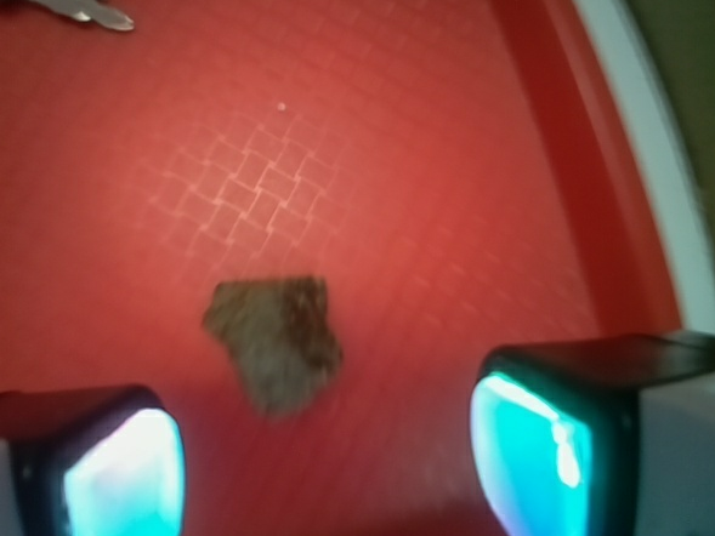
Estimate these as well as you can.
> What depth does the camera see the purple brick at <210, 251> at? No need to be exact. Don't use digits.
No purple brick visible.
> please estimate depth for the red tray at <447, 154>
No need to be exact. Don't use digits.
Twelve centimetres.
